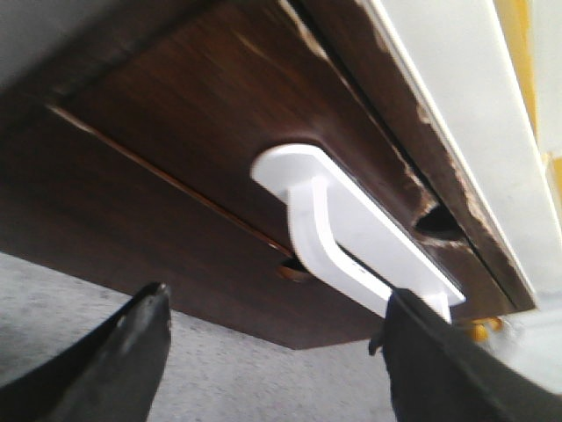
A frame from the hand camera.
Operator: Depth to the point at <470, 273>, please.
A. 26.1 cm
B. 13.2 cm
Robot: A. 26.1 cm
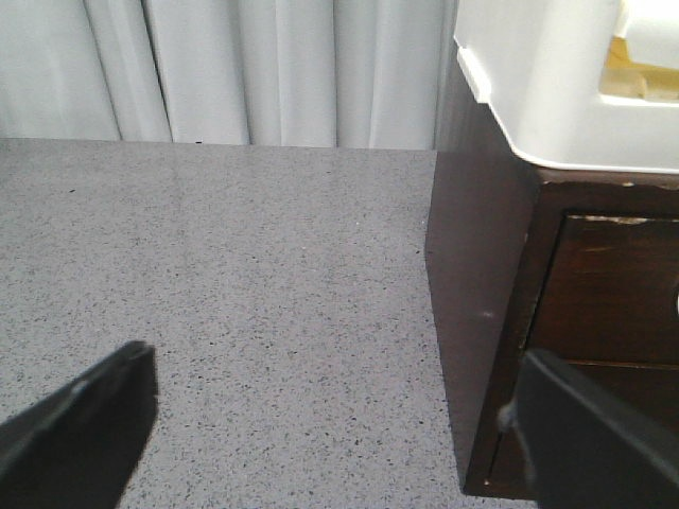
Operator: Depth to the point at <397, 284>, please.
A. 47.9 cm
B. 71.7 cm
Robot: A. 47.9 cm
